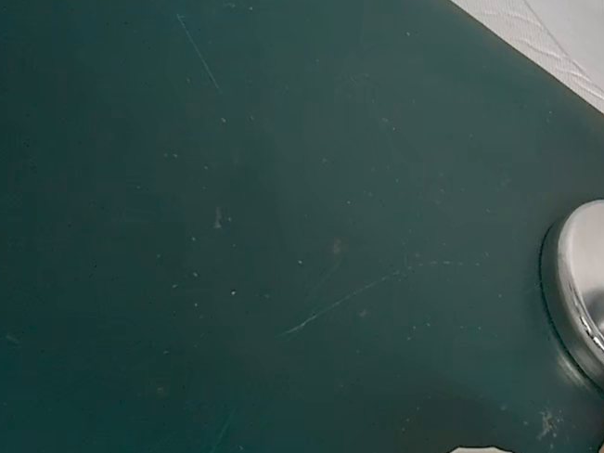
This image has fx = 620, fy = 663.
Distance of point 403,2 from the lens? 48.9 centimeters
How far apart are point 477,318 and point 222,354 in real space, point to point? 15.0 centimeters
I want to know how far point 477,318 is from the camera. 36.2 centimeters
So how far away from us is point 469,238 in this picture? 39.3 centimeters
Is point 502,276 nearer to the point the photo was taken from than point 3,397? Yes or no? no
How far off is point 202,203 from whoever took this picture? 34.4 centimeters
